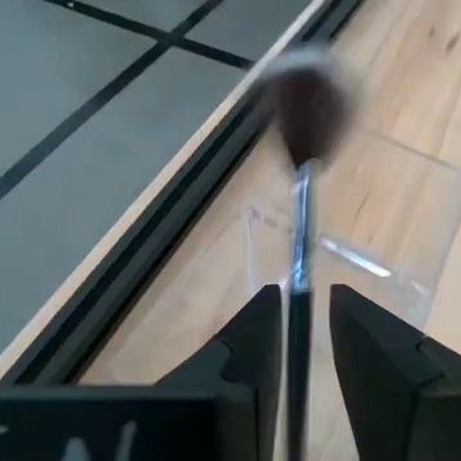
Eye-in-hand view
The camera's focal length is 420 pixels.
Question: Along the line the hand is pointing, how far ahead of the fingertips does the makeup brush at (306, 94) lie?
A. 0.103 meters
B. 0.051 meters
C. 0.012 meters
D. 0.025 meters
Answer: D

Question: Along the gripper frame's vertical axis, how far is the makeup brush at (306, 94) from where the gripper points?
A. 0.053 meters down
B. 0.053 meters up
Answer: B

